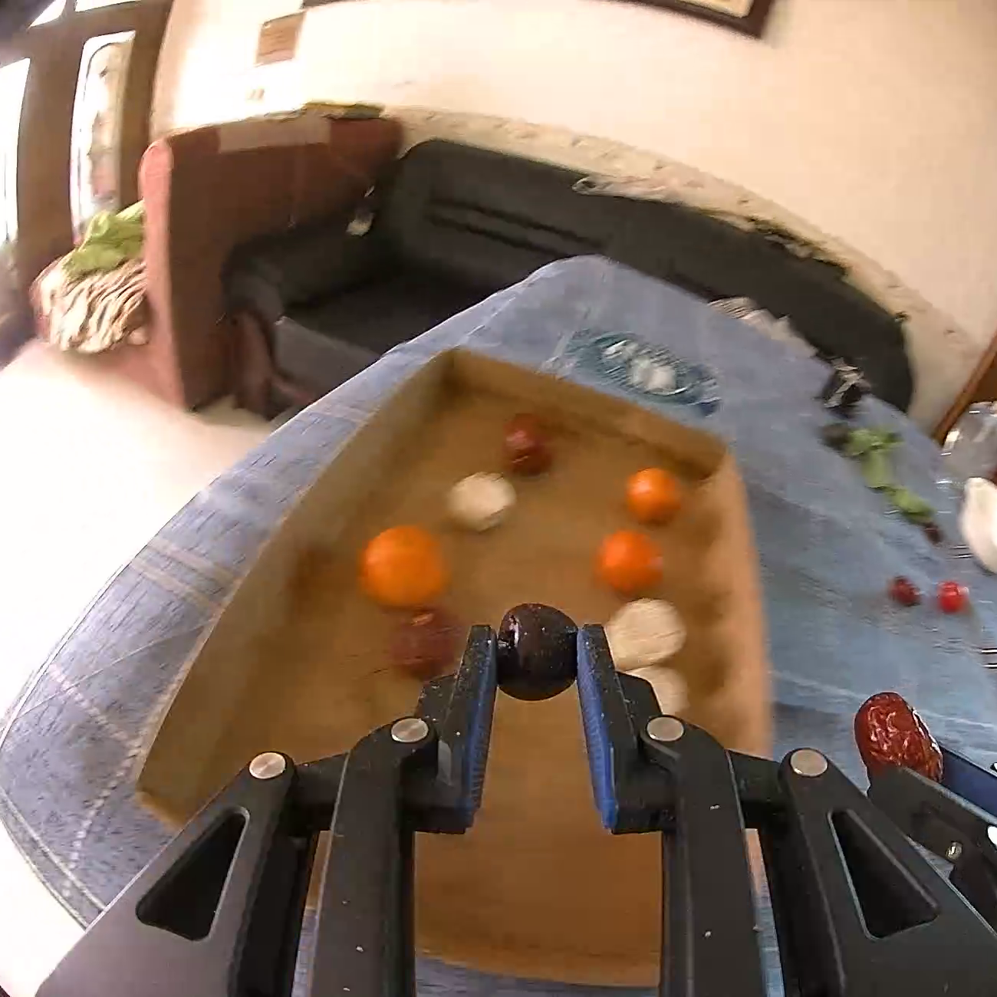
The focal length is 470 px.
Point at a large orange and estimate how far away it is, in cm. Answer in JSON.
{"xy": [401, 562], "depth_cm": 18.6}
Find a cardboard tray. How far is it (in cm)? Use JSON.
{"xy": [537, 891], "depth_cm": 13.1}
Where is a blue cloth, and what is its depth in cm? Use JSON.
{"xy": [827, 621], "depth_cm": 26.9}
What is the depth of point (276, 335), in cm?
106.8
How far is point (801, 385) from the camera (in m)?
0.56
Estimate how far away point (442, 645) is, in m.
0.18
